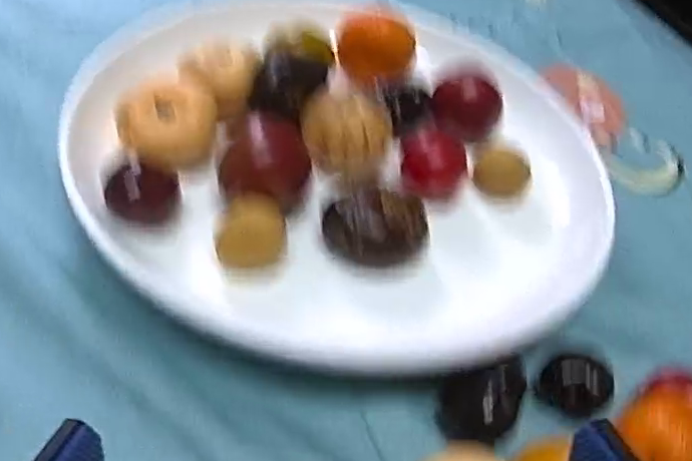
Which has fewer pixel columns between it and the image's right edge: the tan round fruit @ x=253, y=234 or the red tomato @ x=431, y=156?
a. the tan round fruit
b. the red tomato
b
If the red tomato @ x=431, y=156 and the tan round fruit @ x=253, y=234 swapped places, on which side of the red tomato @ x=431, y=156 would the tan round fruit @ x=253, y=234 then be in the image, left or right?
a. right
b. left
a
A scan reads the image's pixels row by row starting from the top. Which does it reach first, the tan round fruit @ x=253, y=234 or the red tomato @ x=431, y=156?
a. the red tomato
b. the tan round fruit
a
